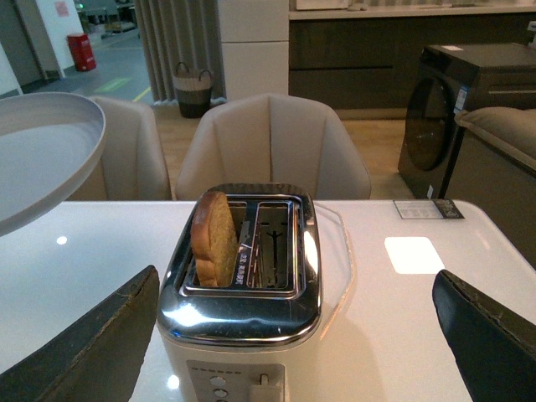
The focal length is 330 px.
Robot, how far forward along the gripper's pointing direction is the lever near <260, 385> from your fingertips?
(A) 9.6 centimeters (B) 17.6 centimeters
A
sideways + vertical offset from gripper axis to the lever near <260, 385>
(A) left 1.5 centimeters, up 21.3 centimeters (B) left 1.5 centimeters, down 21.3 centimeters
B
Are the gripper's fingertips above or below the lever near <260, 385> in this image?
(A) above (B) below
A
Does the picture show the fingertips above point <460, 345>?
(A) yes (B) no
A
